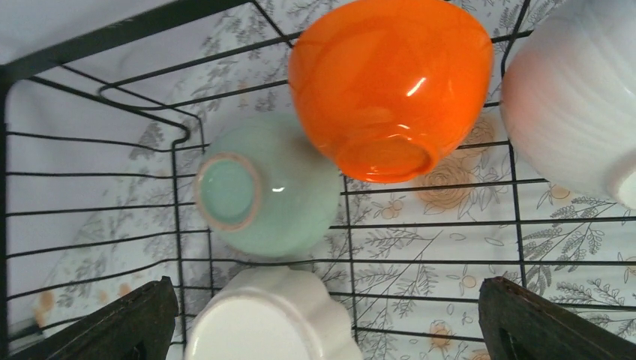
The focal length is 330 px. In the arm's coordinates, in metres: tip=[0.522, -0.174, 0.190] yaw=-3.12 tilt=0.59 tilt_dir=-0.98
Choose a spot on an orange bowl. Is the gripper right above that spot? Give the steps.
Orange bowl: at (391, 58)
Where the gripper would land: (402, 232)
Gap right in the image ≈ 0.013 m (as if seen from straight overhead; perspective puts the point's pixel left of the landing spot)
Gap up in the image ≈ 0.093 m
Image right, in the arm's axes = (cos(yaw), sin(yaw)) = (cos(-3.12), sin(-3.12)) = (-1.000, -0.022)
Image up, in the arm's axes = (-sin(yaw), cos(yaw)) = (0.022, -1.000)
Move = gap right · image right + gap up · image up = 0.013 · (-1.000, -0.022) + 0.093 · (0.022, -1.000) = (-0.011, -0.093) m
Target = tip + move = (0.522, -0.174) + (-0.011, -0.093) = (0.511, -0.267) m
Length of the move = √((-0.011)² + (-0.093)²) = 0.094 m
Lined up (within 0.02 m)? 0.094 ≥ 0.02, so no
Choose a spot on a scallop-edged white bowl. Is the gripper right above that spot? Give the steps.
Scallop-edged white bowl: at (272, 319)
Where the gripper would land: (402, 232)
Gap right in the image ≈ -0.081 m
Gap up in the image ≈ -0.055 m
Image right, in the arm's axes = (cos(yaw), sin(yaw)) = (cos(-3.12), sin(-3.12)) = (-1.000, -0.022)
Image up, in the arm's axes = (-sin(yaw), cos(yaw)) = (0.022, -1.000)
Move = gap right · image right + gap up · image up = -0.081 · (-1.000, -0.022) + (-0.055) · (0.022, -1.000) = (0.080, 0.057) m
Target = tip + move = (0.522, -0.174) + (0.080, 0.057) = (0.602, -0.117) m
Length of the move = √(0.080² + 0.057²) = 0.098 m
Lined up (within 0.02 m)? 0.098 ≥ 0.02, so no
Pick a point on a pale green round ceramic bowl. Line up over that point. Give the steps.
Pale green round ceramic bowl: at (265, 180)
Where the gripper would land: (402, 232)
Gap right in the image ≈ -0.074 m
Gap up in the image ≈ 0.041 m
Image right, in the arm's axes = (cos(yaw), sin(yaw)) = (cos(-3.12), sin(-3.12)) = (-1.000, -0.022)
Image up, in the arm's axes = (-sin(yaw), cos(yaw)) = (0.022, -1.000)
Move = gap right · image right + gap up · image up = -0.074 · (-1.000, -0.022) + 0.041 · (0.022, -1.000) = (0.075, -0.039) m
Target = tip + move = (0.522, -0.174) + (0.075, -0.039) = (0.597, -0.213) m
Length of the move = √(0.075² + (-0.039)²) = 0.085 m
Lined up before moving (within 0.02 m)? 0.085 ≥ 0.02, so no
